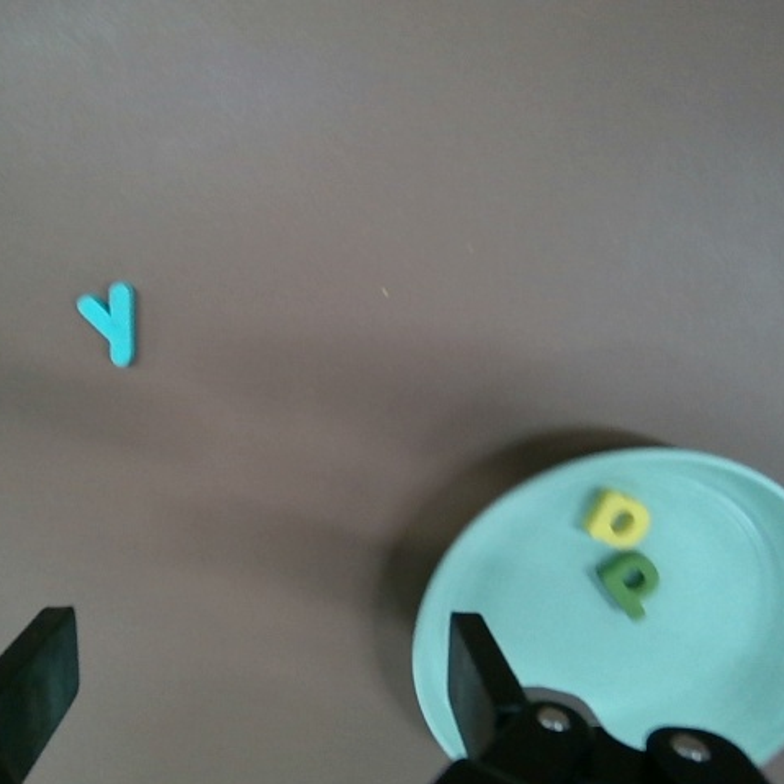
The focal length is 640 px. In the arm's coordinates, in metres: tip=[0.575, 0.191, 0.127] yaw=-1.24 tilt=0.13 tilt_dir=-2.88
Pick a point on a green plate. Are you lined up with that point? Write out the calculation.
Green plate: at (699, 655)
Where the gripper would land: (286, 453)
Error right in the image ≈ 0.208 m
Error up in the image ≈ -0.109 m
Image right, in the arm's axes = (cos(yaw), sin(yaw)) = (cos(-1.24), sin(-1.24)) = (0.325, -0.946)
Image up, in the arm's axes = (-sin(yaw), cos(yaw)) = (0.946, 0.325)
Move = error right × image right + error up × image up = 0.208 × (0.325, -0.946) + (-0.109) × (0.946, 0.325) = (-0.036, -0.232) m
Target = tip + move = (0.575, 0.191) + (-0.036, -0.232) = (0.539, -0.041) m
Length of the move = √((-0.036)² + (-0.232)²) = 0.235 m
Lined up (within 0.02 m)? 0.235 ≥ 0.02, so no
